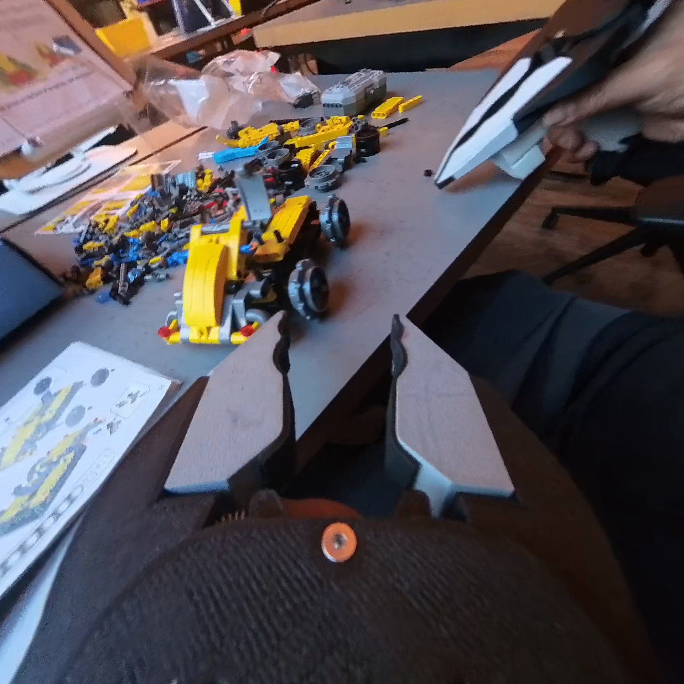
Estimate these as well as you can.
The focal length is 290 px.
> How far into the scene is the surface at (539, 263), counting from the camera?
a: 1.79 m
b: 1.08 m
b
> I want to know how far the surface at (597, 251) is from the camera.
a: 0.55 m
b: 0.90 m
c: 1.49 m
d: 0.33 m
b
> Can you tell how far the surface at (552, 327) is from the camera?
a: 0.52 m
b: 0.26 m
b
